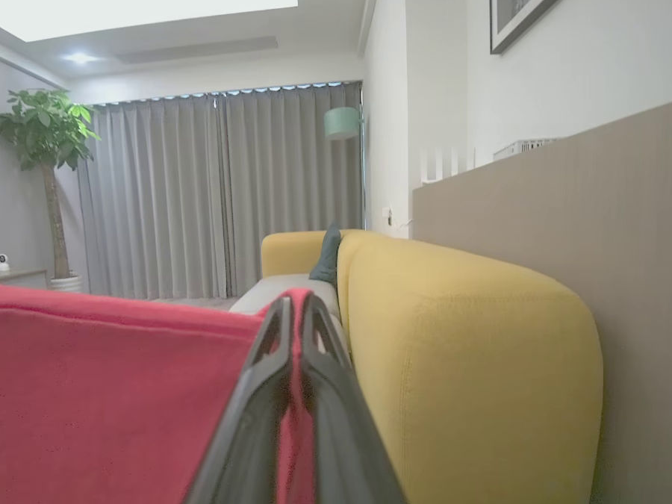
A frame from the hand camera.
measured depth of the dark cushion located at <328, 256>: 249.3 cm
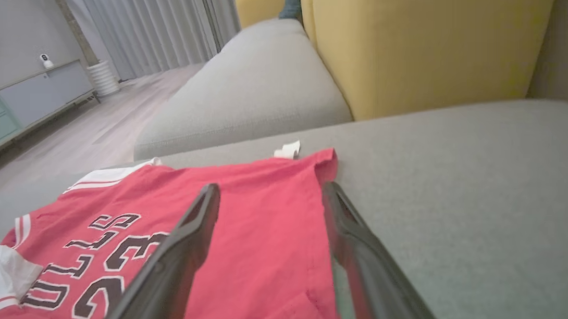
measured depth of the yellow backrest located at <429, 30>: 43.0 cm
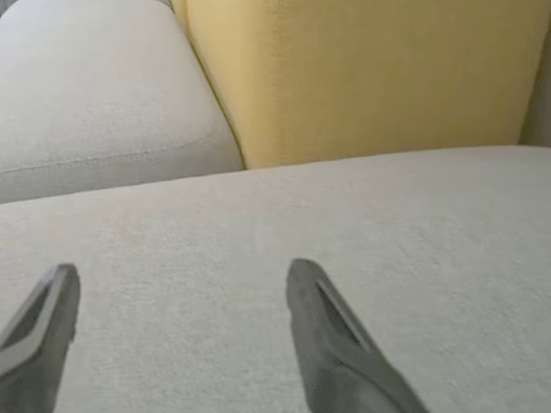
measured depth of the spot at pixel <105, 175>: 59.9 cm
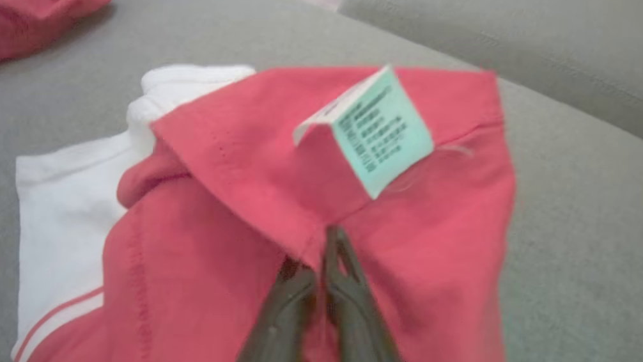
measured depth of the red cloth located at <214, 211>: 10.4 cm
